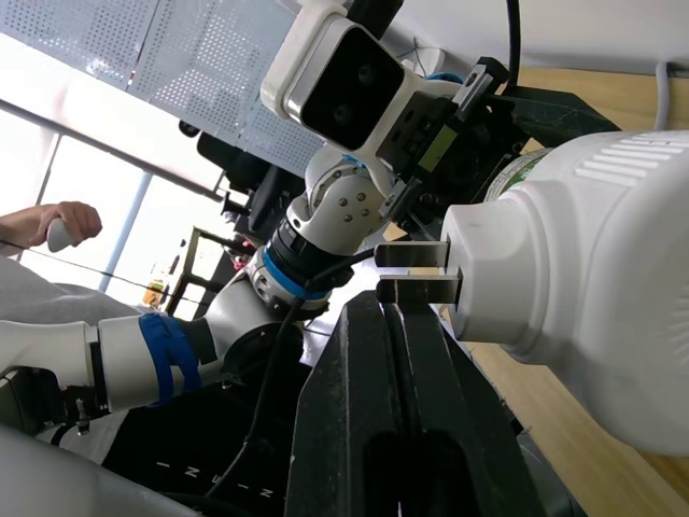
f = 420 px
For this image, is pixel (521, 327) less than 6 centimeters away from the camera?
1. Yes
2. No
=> 2. No
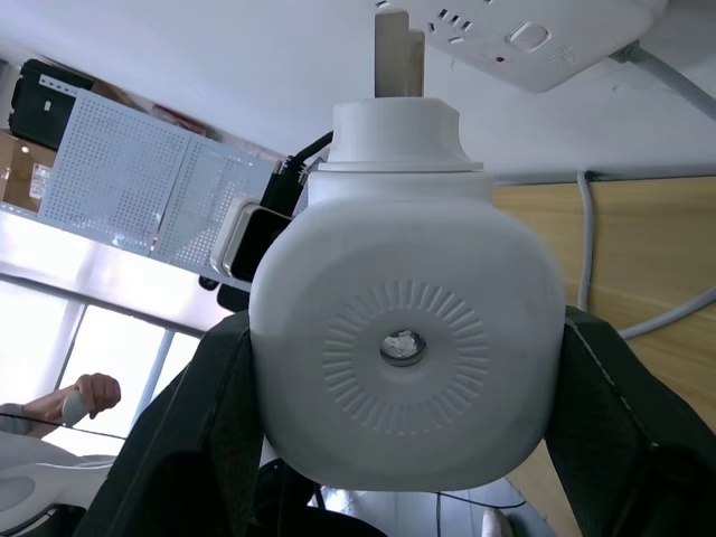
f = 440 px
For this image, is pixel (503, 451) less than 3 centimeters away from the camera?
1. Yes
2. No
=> 2. No
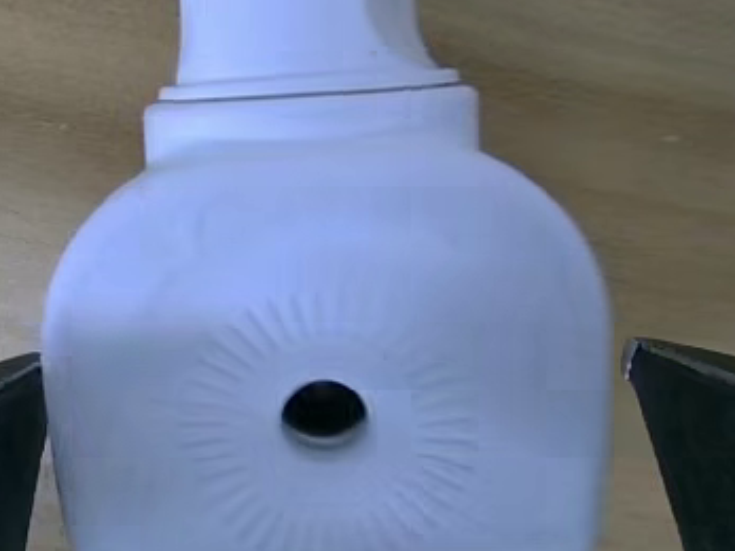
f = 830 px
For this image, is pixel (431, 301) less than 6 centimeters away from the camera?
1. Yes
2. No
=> 2. No
